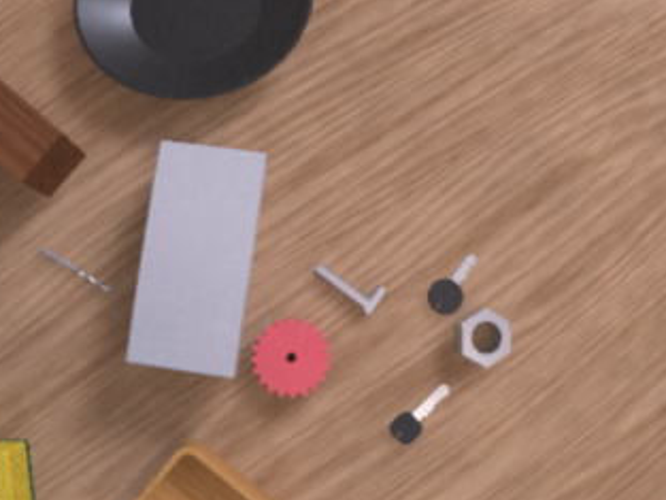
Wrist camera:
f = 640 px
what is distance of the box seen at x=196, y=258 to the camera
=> approximately 34.4 cm
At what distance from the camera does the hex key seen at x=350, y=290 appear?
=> approximately 39.1 cm
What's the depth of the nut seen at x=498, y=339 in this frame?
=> approximately 39.3 cm
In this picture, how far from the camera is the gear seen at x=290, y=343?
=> approximately 37.6 cm
